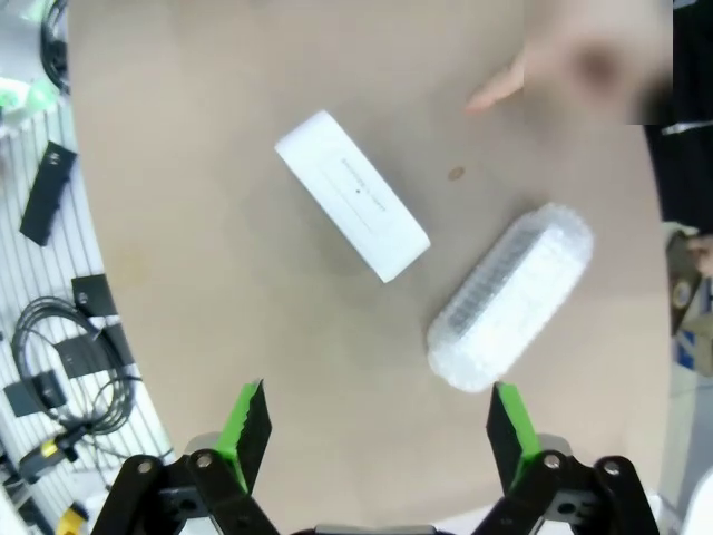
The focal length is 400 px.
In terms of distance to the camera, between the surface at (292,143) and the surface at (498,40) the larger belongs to the surface at (498,40).
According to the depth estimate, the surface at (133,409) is 20.6 inches from the camera.
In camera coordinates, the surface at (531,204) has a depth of 14.2 inches.
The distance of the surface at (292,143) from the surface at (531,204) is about 9.1 inches.
